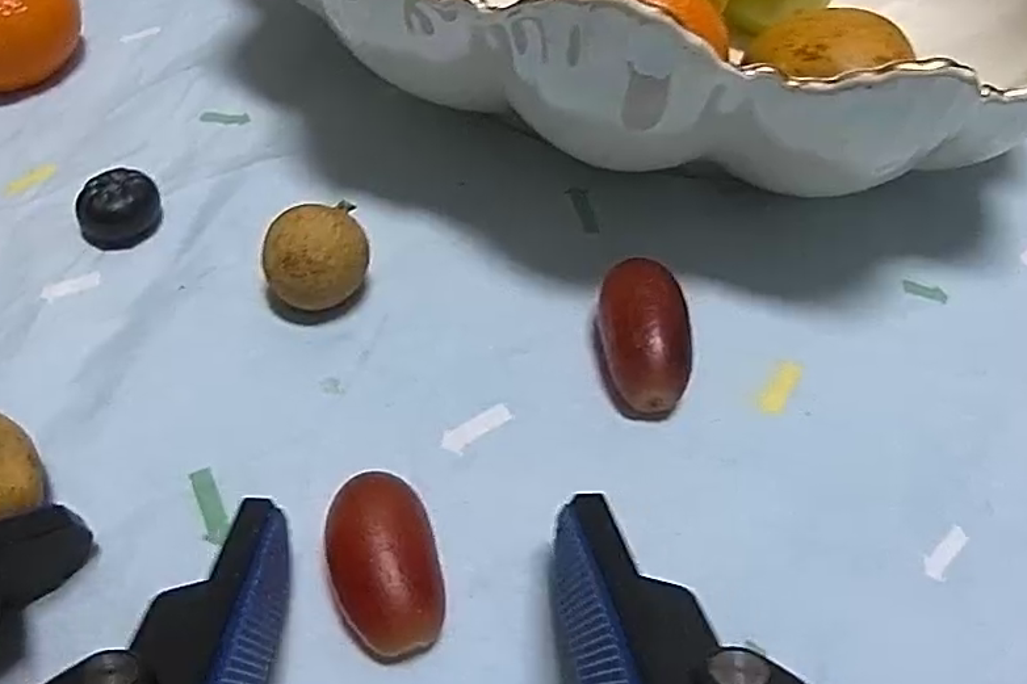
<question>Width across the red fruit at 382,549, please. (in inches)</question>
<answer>0.7 inches</answer>
